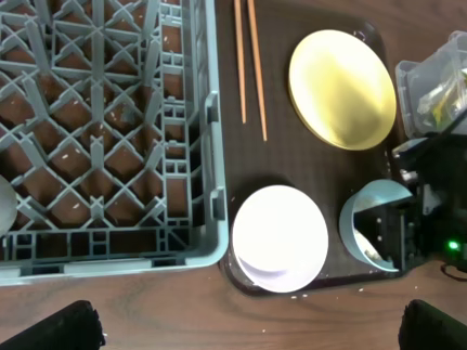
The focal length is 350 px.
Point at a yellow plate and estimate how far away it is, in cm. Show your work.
Pixel: (340, 81)
Edge pixels: (298, 46), (386, 134)
Size in pixels = sqrt((386 - 298)^2 + (134 - 46)^2) = 124 px
Actual size ≈ 18.2 cm
Depth = focal length * actual size / size in pixels = 350 * 18.2 / 124 = 51.4 cm
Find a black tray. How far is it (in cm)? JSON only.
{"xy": [292, 160], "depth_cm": 47.2}
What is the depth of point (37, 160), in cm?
33.7
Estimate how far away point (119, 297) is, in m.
0.369
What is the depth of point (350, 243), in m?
0.467
